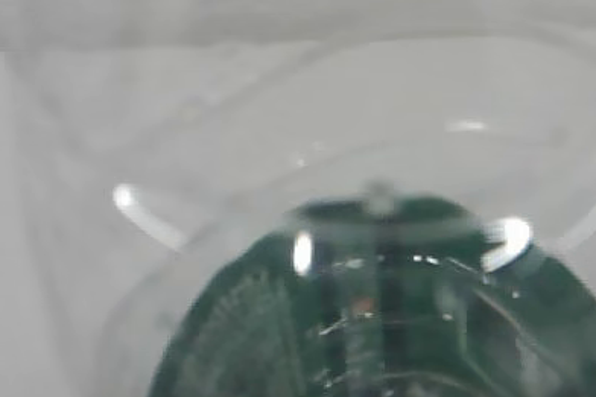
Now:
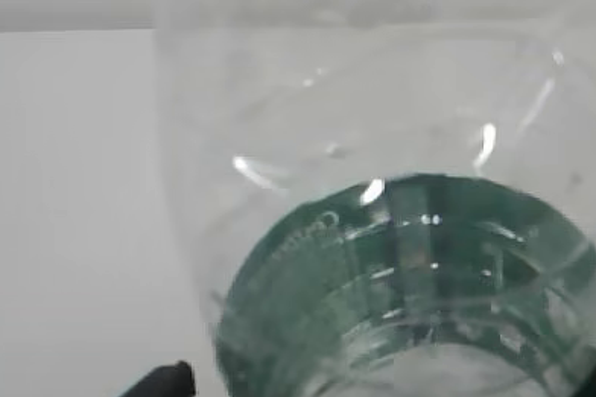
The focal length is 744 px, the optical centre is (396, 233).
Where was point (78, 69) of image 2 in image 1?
[7, 92]
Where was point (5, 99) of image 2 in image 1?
out of view
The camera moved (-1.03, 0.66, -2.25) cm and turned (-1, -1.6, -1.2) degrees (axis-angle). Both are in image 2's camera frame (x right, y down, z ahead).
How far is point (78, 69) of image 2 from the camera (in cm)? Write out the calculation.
Same point in image 1: (7, 92)
Lens distortion: small
With the camera's turn undone = (7, 92) rotated by (1, 1.6, 1.2) degrees = (35, 73)
Shift in x = 35 - 78 = -43 px
Pixels from centre = 35 - 396 = -361 px
Depth = (focal length * move right - pixels from centre * move ahead) / shift = (744 * (-1.03) - (-361) * (-2.25)) / (-43) = (-766.32 - 812.25) / (-43) = -1578.57 / (-43) = 36.7 cm
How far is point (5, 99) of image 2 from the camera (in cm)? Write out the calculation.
Same point in image 1: out of view, so can't triangulate
Depth by eye: about 35.4 cm
